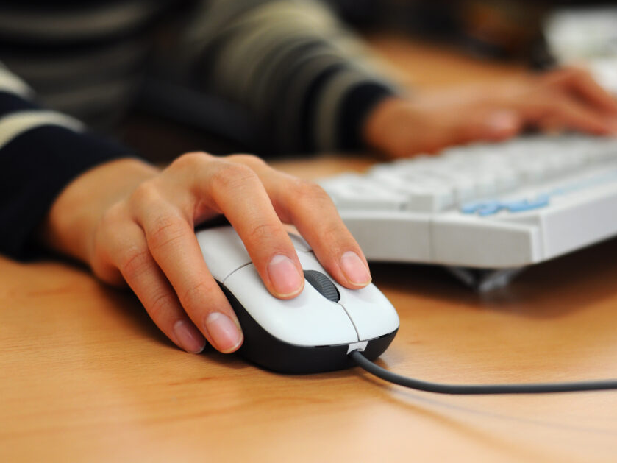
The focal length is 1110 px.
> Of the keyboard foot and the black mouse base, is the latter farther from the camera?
No
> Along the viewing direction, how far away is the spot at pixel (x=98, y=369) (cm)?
About 48.2 cm from the camera.
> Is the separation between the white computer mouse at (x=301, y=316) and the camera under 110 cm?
Yes
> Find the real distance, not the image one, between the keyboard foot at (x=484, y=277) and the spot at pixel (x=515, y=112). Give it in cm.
I get 27.5 cm.
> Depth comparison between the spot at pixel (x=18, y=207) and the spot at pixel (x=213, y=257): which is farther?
The spot at pixel (x=18, y=207) is further.
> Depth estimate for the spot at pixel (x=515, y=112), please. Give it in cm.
Roughly 83.2 cm.
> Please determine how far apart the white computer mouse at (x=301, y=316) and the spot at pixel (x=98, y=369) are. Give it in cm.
Around 9.2 cm.
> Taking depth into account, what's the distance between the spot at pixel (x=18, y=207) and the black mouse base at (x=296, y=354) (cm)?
I get 22.0 cm.
